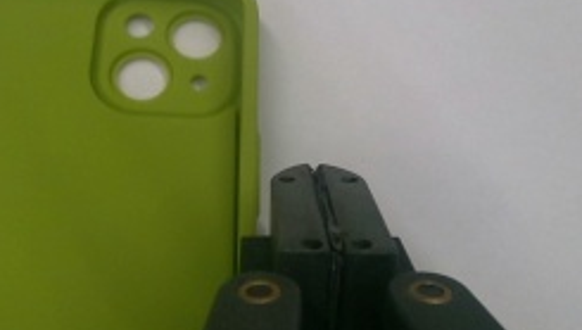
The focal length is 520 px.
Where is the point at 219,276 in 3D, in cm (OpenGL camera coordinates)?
(-1.6, -2.5, -11.5)

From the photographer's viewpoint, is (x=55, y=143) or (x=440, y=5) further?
(x=440, y=5)

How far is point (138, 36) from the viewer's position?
13.2cm

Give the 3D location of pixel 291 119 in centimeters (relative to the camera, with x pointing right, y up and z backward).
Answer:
(0.0, 1.2, -13.4)

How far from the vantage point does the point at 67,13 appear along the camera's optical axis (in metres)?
0.130

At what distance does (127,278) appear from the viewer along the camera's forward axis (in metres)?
0.111

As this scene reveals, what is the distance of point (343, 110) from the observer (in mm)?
138

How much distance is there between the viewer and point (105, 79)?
0.416ft

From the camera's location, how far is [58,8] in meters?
0.130

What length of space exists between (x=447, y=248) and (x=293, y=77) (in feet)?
0.194

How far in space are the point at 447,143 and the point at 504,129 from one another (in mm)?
18

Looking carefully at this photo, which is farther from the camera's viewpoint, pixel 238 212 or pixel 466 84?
pixel 466 84

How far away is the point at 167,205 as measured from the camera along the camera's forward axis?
119 mm

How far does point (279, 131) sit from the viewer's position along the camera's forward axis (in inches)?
5.20

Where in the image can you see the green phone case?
(41,236)

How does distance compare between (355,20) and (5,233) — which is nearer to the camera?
(5,233)

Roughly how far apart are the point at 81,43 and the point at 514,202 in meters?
0.118

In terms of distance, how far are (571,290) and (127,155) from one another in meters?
0.114
